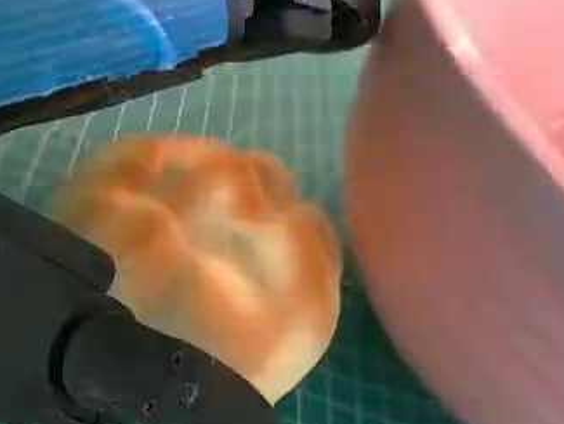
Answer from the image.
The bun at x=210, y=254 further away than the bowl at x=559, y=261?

yep

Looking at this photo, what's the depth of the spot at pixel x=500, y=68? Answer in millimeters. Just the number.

250

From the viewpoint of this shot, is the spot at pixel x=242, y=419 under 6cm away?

nope

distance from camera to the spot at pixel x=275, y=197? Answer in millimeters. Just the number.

160

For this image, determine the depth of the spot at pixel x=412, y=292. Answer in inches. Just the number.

6.0

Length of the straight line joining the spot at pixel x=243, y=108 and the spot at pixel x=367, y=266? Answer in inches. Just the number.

4.7

